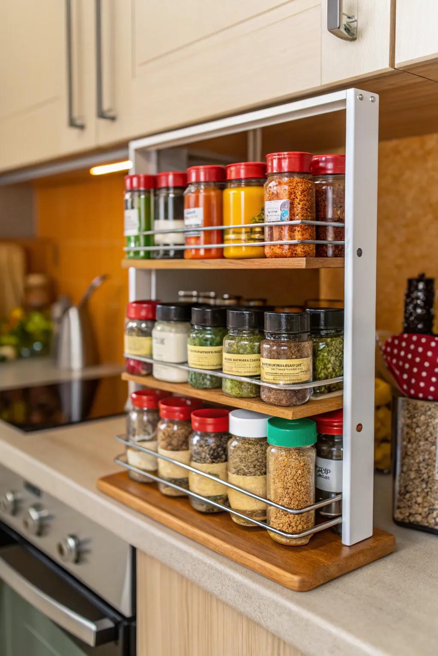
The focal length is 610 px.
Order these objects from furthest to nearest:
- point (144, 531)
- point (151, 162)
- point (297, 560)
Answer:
1. point (151, 162)
2. point (144, 531)
3. point (297, 560)

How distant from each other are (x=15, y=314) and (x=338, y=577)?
1.83 meters

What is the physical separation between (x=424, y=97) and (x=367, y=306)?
0.34 m

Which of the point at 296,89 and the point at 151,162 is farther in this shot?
the point at 151,162

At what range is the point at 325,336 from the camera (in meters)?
0.79

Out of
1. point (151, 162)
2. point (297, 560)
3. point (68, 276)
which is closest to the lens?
point (297, 560)

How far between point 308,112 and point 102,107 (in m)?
0.55

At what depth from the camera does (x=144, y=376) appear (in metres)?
1.01

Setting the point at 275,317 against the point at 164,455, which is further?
the point at 164,455

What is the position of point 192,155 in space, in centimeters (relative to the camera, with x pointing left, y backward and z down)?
(5, -121, -34)

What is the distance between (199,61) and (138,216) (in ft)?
0.86

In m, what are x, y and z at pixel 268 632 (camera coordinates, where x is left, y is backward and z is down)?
(-0.06, -0.72, 0.36)

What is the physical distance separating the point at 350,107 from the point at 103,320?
1553mm

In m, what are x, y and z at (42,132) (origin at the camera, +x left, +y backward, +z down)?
(0.42, -1.44, -0.46)

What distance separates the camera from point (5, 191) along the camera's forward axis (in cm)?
238

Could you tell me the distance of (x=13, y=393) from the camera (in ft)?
5.55

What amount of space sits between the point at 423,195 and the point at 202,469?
718 mm

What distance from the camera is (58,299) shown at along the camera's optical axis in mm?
2375

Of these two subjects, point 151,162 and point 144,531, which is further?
point 151,162

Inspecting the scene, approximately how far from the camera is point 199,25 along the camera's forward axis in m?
0.96

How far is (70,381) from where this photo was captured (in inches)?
73.8

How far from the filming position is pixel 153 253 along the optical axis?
1014mm

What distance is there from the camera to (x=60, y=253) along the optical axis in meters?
2.37
